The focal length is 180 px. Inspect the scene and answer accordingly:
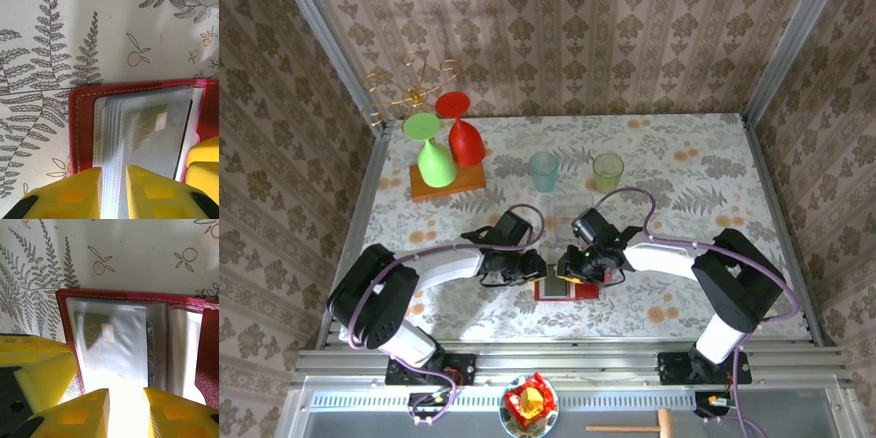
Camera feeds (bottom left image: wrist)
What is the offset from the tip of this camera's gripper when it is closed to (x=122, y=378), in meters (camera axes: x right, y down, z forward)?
(-0.001, -0.005, 0.018)

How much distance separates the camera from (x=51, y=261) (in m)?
0.13

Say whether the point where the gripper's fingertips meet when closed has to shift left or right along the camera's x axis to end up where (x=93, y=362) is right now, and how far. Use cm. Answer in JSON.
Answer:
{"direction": "left", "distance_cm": 2.0}

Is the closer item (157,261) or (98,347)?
(157,261)

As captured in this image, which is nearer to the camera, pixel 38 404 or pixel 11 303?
pixel 38 404

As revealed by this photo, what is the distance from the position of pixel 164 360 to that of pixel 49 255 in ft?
0.35

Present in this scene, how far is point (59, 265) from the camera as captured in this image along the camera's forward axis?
5.00 inches

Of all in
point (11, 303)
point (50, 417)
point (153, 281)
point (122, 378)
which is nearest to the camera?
point (50, 417)

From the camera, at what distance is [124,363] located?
4.10 inches

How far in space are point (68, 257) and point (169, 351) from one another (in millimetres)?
87

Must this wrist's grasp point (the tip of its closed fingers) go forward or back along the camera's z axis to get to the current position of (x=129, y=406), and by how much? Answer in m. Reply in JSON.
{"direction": "forward", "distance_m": 0.026}

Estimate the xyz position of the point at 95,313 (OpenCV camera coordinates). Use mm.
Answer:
(-8, -9, 104)

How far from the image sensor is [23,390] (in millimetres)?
89

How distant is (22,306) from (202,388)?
7.02 inches

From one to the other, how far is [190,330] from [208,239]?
3.8cm

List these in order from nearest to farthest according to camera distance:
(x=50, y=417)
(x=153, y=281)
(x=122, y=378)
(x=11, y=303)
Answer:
(x=50, y=417), (x=153, y=281), (x=122, y=378), (x=11, y=303)

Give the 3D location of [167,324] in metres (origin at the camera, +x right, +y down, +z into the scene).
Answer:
(0.028, -0.002, 0.085)

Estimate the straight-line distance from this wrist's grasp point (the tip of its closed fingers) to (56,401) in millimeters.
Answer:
41

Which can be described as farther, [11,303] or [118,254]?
[11,303]

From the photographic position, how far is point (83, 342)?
0.402 feet

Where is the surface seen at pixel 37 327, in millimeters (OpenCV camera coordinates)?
(-72, -1, 184)

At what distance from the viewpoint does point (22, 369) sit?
8.9cm

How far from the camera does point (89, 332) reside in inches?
4.48

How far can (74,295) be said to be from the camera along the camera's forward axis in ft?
0.40

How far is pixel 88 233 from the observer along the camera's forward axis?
3.96 inches
